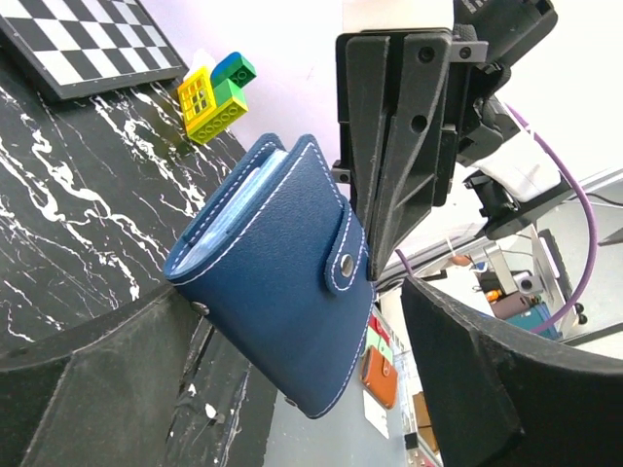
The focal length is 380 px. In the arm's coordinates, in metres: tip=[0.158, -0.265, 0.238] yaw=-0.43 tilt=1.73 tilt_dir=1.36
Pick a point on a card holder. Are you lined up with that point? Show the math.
Card holder: pixel (277, 271)
Going straight down, the gripper lands at: (299, 283)
Offset right in the image: about -0.017 m
Offset up in the image: about -0.012 m, after correcting for the viewing angle (in raw pixels, the point is above the landing spot)
Image right, in the arm's axes = (cos(yaw), sin(yaw)) = (cos(-0.43), sin(-0.43)) = (0.909, -0.417)
Image up, in the arm's axes = (-sin(yaw), cos(yaw)) = (0.417, 0.909)
Move = offset right * image right + offset up * image up = -0.017 * (0.909, -0.417) + (-0.012) * (0.417, 0.909) = (-0.020, -0.004) m
Target = tip + move = (0.158, -0.265) + (-0.020, -0.004) = (0.138, -0.269) m
Distance to move = sqrt((-0.020)^2 + (-0.004)^2) = 0.02040 m
Lined up (within 0.02 m)? 0.02040 >= 0.02, so no
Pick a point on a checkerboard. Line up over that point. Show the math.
Checkerboard: pixel (79, 48)
Going straight down, the gripper lands at: (299, 283)
Offset right in the image: about -0.172 m
Offset up in the image: about 0.359 m
Image right, in the arm's axes = (cos(yaw), sin(yaw)) = (cos(-0.43), sin(-0.43)) = (0.909, -0.417)
Image up, in the arm's axes = (-sin(yaw), cos(yaw)) = (0.417, 0.909)
Move = offset right * image right + offset up * image up = -0.172 * (0.909, -0.417) + 0.359 * (0.417, 0.909) = (-0.007, 0.398) m
Target = tip + move = (0.158, -0.265) + (-0.007, 0.398) = (0.151, 0.133) m
Distance to move = sqrt((-0.007)^2 + 0.398^2) = 0.398 m
Already lined up (within 0.02 m)? 0.398 >= 0.02, so no
